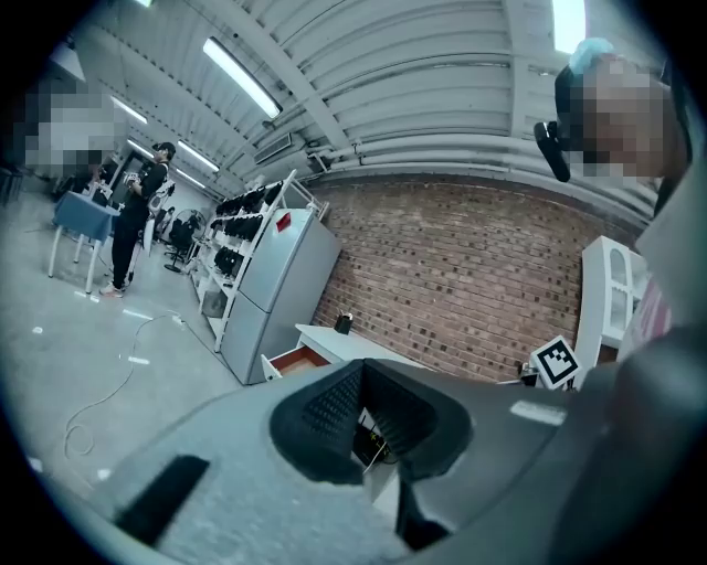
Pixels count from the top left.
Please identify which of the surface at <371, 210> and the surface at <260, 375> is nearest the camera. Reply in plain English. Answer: The nearer one is the surface at <260, 375>.
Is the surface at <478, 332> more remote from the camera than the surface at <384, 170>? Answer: no
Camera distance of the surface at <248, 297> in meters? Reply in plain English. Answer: Looks like 1.25 m.
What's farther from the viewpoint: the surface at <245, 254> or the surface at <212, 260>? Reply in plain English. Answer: the surface at <212, 260>
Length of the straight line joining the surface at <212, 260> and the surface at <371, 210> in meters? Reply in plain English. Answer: Looks like 2.37 m.
